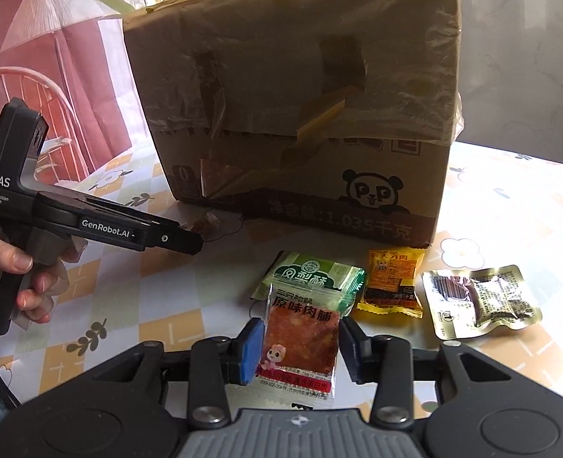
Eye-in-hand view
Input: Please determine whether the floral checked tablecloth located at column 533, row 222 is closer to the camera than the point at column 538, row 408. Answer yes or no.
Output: No.
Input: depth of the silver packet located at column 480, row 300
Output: Roughly 180 mm.
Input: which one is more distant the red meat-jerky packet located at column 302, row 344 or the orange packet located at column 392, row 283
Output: The orange packet.
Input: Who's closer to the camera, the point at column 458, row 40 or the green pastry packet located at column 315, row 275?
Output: The point at column 458, row 40.
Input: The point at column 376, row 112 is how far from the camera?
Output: Roughly 185 mm.
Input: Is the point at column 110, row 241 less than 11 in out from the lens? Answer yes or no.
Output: Yes.
